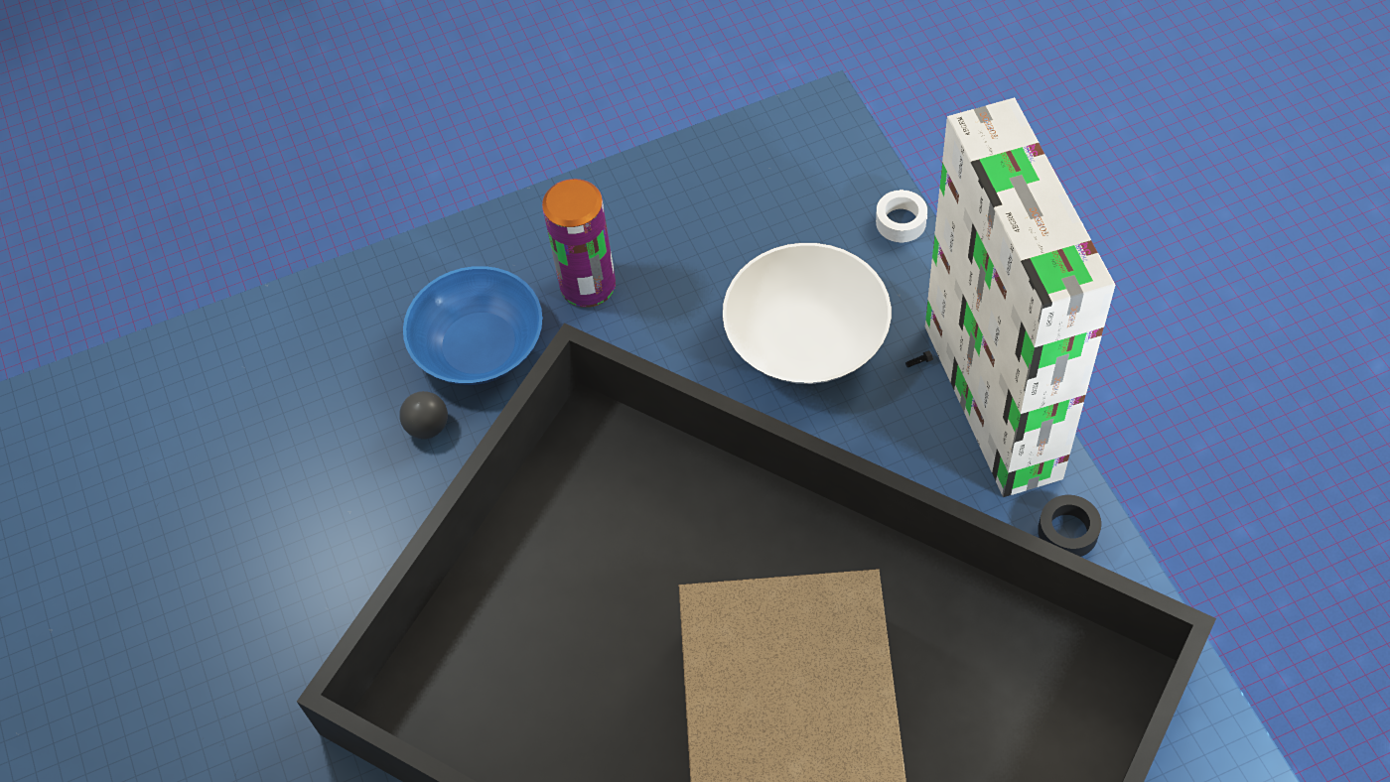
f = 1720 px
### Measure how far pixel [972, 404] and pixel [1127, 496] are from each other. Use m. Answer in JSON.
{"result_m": 1.03}

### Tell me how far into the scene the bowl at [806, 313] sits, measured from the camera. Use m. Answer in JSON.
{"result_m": 1.59}

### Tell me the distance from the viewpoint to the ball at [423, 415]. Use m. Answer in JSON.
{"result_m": 1.52}

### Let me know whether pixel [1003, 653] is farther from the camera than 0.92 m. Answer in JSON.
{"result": true}

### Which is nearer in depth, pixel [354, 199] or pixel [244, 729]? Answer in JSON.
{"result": "pixel [244, 729]"}

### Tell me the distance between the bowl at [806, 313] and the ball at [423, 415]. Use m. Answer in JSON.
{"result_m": 0.36}

